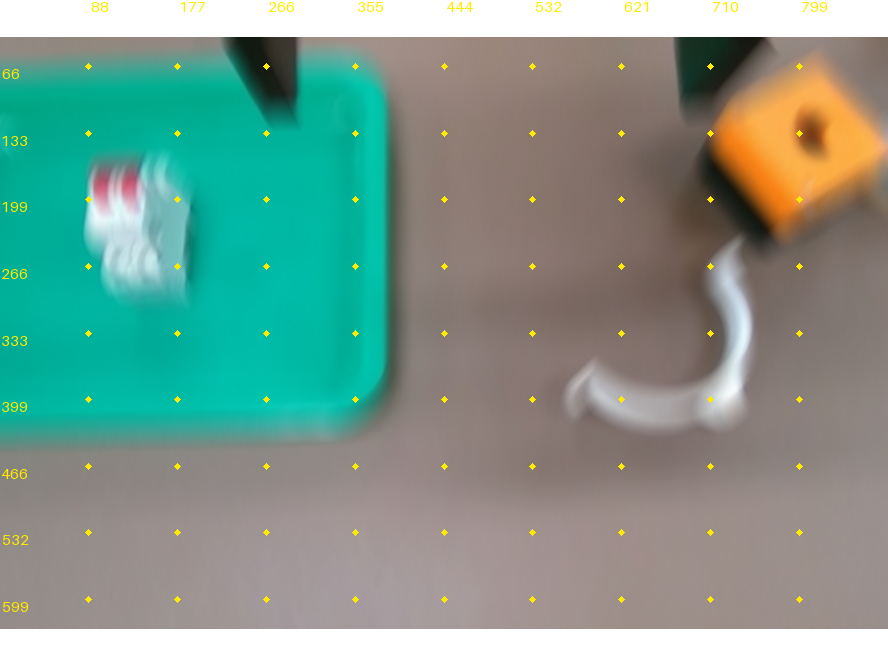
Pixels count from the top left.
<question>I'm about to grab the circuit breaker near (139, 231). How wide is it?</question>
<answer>6.7 cm</answer>
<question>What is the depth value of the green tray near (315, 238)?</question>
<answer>45.2 cm</answer>
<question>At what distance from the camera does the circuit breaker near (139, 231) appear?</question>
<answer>38.6 cm</answer>
